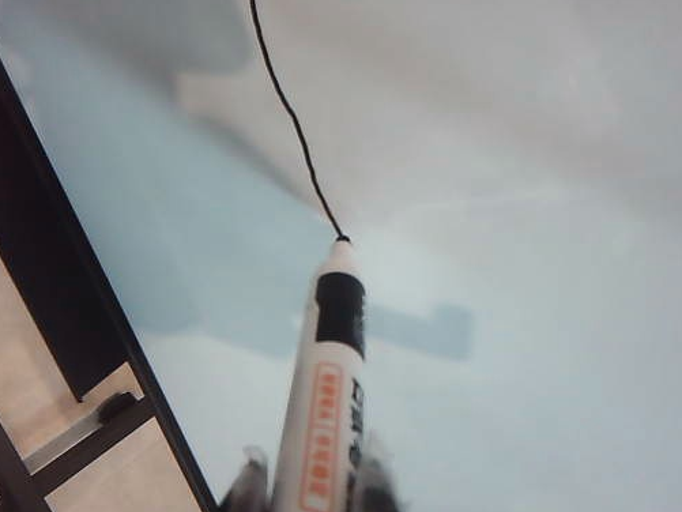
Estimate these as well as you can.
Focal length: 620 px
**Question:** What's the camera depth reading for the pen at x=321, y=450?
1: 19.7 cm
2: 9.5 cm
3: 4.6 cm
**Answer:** 2

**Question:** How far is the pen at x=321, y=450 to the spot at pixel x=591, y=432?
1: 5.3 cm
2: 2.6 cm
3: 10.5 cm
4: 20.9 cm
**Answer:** 3

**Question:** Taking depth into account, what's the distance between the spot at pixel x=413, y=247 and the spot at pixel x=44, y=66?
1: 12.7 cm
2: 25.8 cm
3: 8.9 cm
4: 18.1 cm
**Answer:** 4

